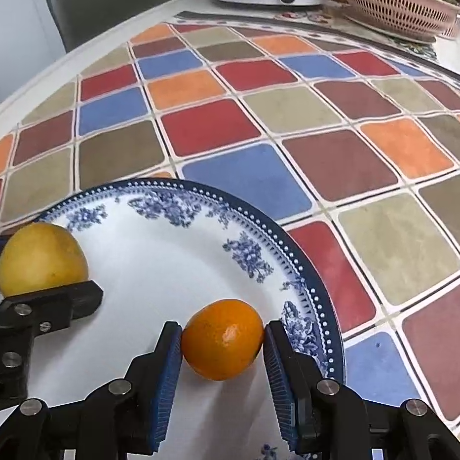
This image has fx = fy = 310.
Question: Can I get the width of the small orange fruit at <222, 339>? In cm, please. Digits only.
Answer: 3.4

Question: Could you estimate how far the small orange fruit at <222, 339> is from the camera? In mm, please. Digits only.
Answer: 105

